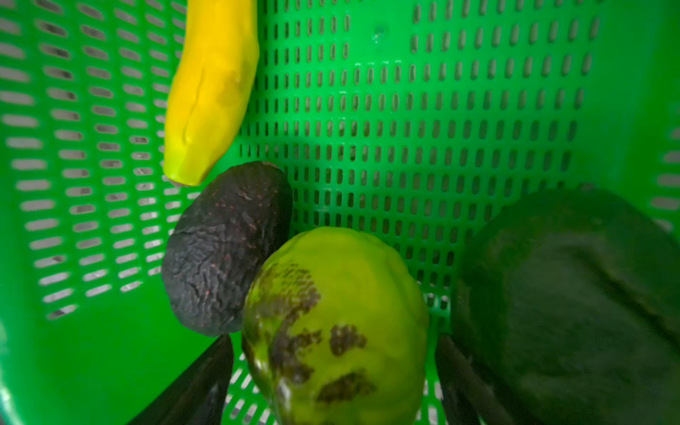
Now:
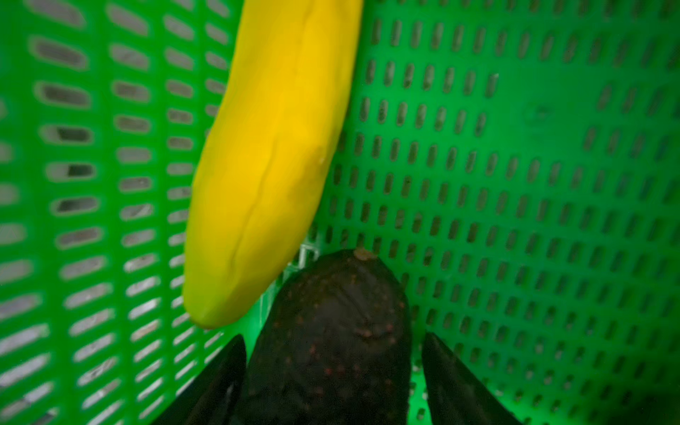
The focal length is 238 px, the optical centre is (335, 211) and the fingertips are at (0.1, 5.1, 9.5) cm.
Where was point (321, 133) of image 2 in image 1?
[233, 63]
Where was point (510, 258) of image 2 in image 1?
[381, 143]
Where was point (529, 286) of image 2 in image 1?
[397, 161]
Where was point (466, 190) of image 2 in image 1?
[344, 98]
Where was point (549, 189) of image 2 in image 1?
[394, 86]
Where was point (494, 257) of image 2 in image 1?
[372, 144]
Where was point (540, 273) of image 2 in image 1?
[403, 150]
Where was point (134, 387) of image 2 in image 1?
[144, 254]
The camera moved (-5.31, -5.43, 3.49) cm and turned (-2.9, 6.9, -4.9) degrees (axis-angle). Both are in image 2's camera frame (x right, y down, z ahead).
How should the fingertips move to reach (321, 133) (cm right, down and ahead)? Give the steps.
Same point in image 1: (233, 63)
Lens distortion: small
With the camera's turn undone = (233, 63) rotated by (2.9, -6.9, 4.9) degrees = (208, 26)
Shift in x = 208 - 321 = -113 px
Pixels from centre = 208 - 335 = -127 px
Depth = (focal length * move right - pixels from centre * move ahead) / shift = (238 * (-5.31) - (-127) * 3.49) / (-113) = (-1263.78 - (-443.23)) / (-113) = -820.55 / (-113) = 7.3 cm
Right of the camera: about -0.4 cm
Down from the camera: about -2.2 cm
From the fingertips = (right, down, depth) - fingertips = (-0.4, -2.2, 7.3) - (0.1, 5.1, 9.5) = (-0.5, -7.3, -2.2) cm
Between the fingers? no
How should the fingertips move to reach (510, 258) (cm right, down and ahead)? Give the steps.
Same point in image 1: (381, 143)
Lens distortion: small
With the camera's turn undone = (381, 143) rotated by (2.9, -6.9, 4.9) degrees = (358, 134)
Shift in x = 358 - 510 = -152 px
Pixels from centre = 358 - 335 = 23 px
Depth = (focal length * move right - pixels from centre * move ahead) / shift = (238 * (-5.31) - 23 * 3.49) / (-152) = (-1263.78 - 80.27) / (-152) = -1344.05 / (-152) = 8.8 cm
Right of the camera = (x - centre x) * depth / focal length = (510 - 335) * 8.8 / 238 = 6.5 cm
Down from the camera = (y - centre y) * depth / focal length = (258 - 211) * 8.8 / 238 = 1.7 cm
From the fingertips = (right, down, depth) - fingertips = (6.5, 1.7, 8.8) - (0.1, 5.1, 9.5) = (6.4, -3.4, -0.7) cm
Between the fingers? no
